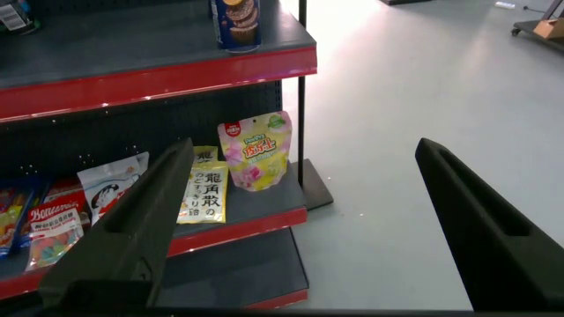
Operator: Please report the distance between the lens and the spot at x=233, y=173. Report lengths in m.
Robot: 0.73 metres.
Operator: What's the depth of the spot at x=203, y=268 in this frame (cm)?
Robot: 104 centimetres.
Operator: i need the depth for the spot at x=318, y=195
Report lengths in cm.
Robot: 135 centimetres.
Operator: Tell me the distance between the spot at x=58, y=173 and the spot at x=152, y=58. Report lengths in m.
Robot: 0.64 metres.
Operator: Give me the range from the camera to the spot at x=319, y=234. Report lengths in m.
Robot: 1.26 metres.
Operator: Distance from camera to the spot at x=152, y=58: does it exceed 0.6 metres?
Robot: No.
